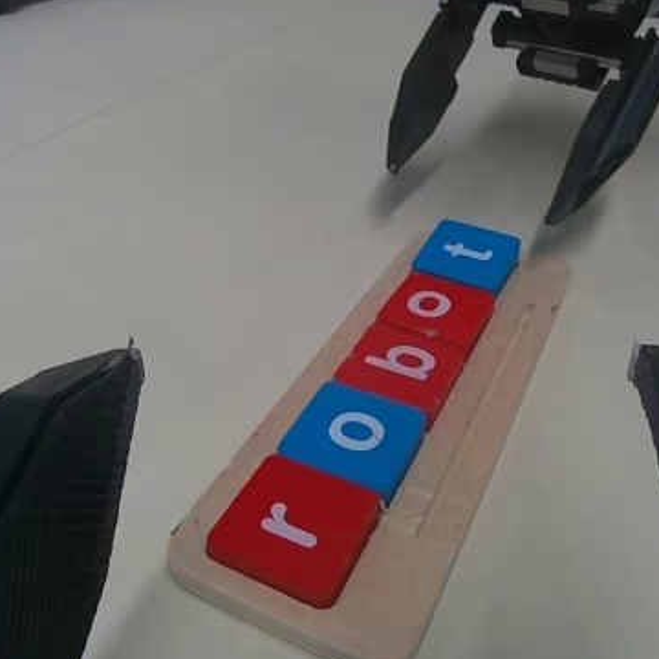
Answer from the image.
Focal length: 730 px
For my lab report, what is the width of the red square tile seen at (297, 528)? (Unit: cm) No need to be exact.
3 cm
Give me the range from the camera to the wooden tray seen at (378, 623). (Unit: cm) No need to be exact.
15 cm
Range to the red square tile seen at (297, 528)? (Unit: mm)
163 mm
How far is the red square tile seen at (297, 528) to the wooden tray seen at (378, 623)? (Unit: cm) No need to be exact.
3 cm
